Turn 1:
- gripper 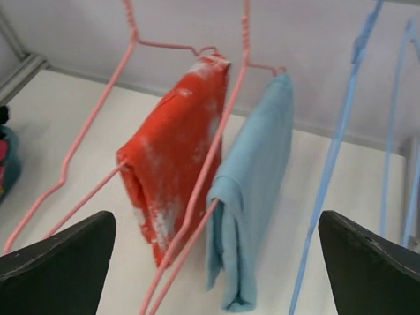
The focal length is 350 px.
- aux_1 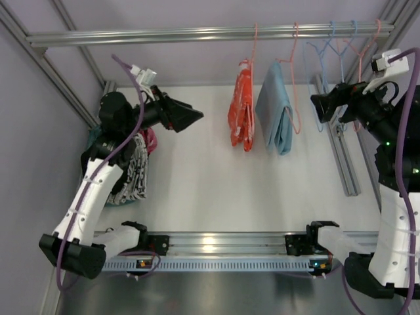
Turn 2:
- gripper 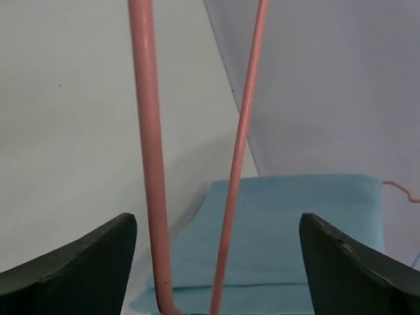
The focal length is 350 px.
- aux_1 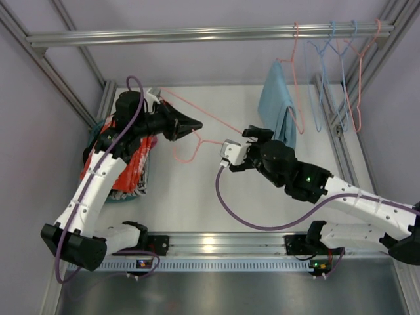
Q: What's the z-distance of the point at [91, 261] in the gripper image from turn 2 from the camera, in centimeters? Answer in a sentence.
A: The scene depth at the point at [91, 261] in the gripper image from turn 2 is 9.8 cm.
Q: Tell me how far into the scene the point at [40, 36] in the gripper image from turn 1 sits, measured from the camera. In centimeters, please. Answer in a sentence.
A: The camera sees the point at [40, 36] in the gripper image from turn 1 at a depth of 94.2 cm.
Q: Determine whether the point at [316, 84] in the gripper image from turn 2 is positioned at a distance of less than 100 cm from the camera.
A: yes
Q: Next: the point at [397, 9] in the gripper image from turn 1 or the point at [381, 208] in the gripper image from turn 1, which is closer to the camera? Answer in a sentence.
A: Measured from the camera, the closer of the point at [397, 9] in the gripper image from turn 1 and the point at [381, 208] in the gripper image from turn 1 is the point at [397, 9] in the gripper image from turn 1.
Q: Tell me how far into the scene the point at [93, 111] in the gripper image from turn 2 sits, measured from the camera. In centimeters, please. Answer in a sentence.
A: The point at [93, 111] in the gripper image from turn 2 appears at a camera distance of 43.3 cm.
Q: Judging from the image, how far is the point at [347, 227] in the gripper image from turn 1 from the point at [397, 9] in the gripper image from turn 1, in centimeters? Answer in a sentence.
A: Between the point at [347, 227] in the gripper image from turn 1 and the point at [397, 9] in the gripper image from turn 1, the distance is 54.9 cm.
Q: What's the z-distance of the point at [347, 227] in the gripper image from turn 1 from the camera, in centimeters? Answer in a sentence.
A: In camera coordinates, the point at [347, 227] in the gripper image from turn 1 has a depth of 11.8 cm.
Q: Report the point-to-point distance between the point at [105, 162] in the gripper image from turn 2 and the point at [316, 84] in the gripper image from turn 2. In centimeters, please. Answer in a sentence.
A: The point at [105, 162] in the gripper image from turn 2 and the point at [316, 84] in the gripper image from turn 2 are 39.8 cm apart.
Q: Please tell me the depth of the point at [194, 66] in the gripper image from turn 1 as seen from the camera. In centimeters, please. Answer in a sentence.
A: In camera coordinates, the point at [194, 66] in the gripper image from turn 1 has a depth of 50.1 cm.
